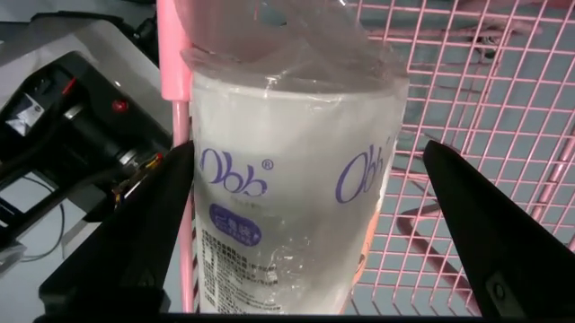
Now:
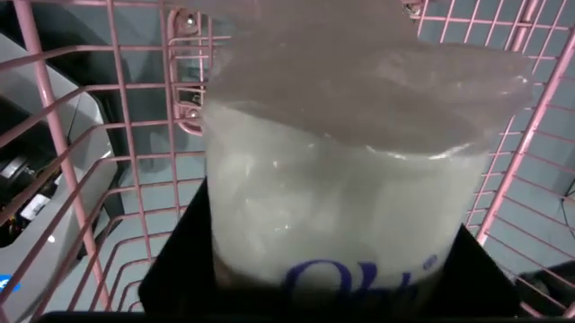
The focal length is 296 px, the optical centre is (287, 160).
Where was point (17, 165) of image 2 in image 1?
[129, 156]
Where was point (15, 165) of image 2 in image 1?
[128, 156]
